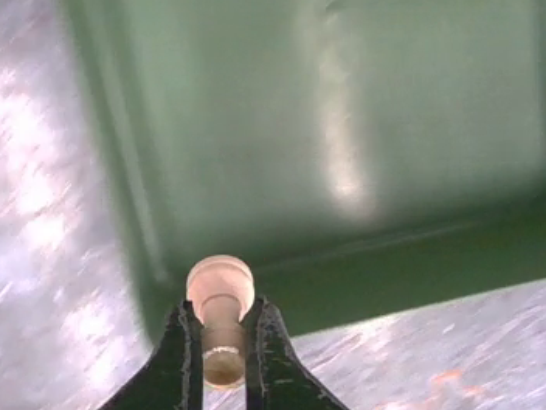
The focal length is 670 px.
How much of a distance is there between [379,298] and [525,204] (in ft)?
0.294

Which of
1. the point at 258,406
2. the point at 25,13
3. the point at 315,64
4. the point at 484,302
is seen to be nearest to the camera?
the point at 258,406

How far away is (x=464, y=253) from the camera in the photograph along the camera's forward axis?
262 millimetres

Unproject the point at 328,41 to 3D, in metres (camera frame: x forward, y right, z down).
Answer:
(0.255, 0.020, -0.061)

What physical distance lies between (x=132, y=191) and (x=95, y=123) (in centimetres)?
2.9

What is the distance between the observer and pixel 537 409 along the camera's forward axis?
315mm

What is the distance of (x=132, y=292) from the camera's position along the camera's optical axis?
0.265 m

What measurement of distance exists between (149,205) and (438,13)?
13.1 centimetres

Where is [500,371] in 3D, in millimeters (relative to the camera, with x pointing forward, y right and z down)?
(306, 103, 76)

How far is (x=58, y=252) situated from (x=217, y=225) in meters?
0.064

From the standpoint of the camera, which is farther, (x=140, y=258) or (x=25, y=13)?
(x=140, y=258)

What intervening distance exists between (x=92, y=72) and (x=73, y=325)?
0.332 ft

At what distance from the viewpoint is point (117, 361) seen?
274 millimetres

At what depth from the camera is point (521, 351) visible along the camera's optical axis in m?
0.305

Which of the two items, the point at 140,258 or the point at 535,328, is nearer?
the point at 140,258

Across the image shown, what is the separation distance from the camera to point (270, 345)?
0.114 meters

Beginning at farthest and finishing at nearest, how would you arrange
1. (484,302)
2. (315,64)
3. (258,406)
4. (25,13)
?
(484,302) > (315,64) > (25,13) > (258,406)

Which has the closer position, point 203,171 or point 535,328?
point 203,171

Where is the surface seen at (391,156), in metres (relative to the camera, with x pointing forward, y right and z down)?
(0.270, 0.046, -0.019)

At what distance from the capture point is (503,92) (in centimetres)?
27.1

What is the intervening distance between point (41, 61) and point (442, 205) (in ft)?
0.545

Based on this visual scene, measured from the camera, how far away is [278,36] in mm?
251

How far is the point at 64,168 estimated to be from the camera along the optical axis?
9.88 inches
